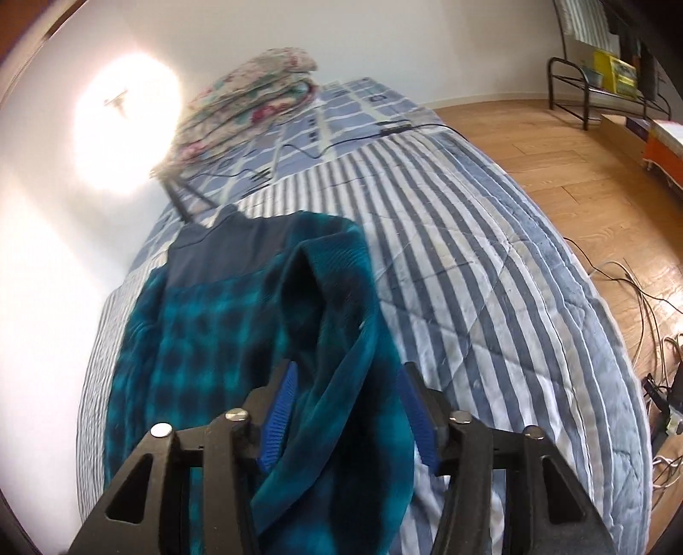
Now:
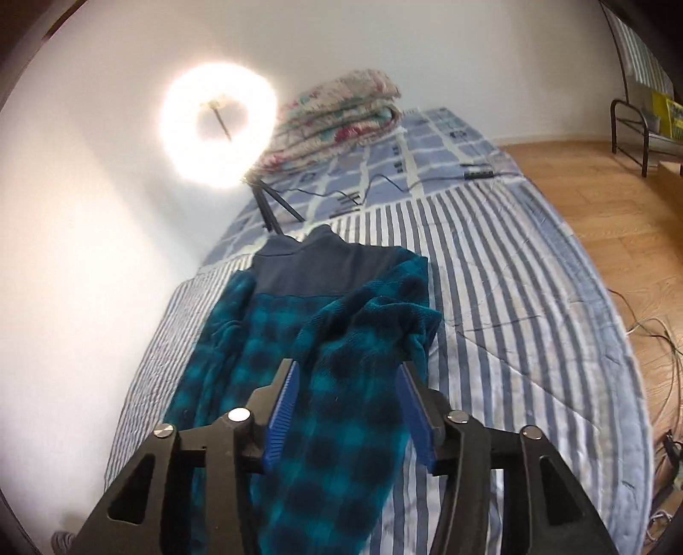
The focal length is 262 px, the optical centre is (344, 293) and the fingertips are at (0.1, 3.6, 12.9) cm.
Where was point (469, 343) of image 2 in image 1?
[385, 305]
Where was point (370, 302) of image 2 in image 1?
[274, 276]
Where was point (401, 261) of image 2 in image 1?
[301, 224]
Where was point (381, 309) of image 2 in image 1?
[283, 281]
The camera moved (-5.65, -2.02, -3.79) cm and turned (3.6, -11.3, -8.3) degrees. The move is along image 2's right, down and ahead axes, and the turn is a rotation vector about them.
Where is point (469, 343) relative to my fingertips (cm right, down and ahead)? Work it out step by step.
Same point in image 1: (385, 305)
Lens distortion: too large to triangulate
Depth ≈ 25.2 cm
Right of the camera ≈ 13.3 cm
Down from the camera ≈ 5.3 cm
From the fingertips = (right, down, depth) - fingertips = (13.3, 5.3, 25.2) - (0.1, 3.6, 12.9) = (13.2, 1.7, 12.3) cm
Between the fingers? no
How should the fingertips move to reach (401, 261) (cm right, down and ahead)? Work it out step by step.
Same point in image 1: (301, 224)
Lens distortion: small
Without the rotation = (301, 224) rotated by (-3.6, 11.3, 8.3) degrees = (362, 240)
Disparity in x = 362 - 401 = -39 px
Pixels from centre = 362 - 344 = 18 px
Depth = (focal length · move right - pixels from centre · move ahead) / disparity = (262 · (-5.65) - 18 · (-3.79)) / (-39) = (-1480.3 - (-68.22)) / (-39) = -1412.08 / (-39) = 36.2 cm
Right of the camera ≈ 8.1 cm
Down from the camera ≈ -4.5 cm
From the fingertips = (right, down, depth) - fingertips = (8.1, -4.5, 36.2) - (0.1, 3.6, 12.9) = (8.0, -8.1, 23.3) cm
Between the fingers? no
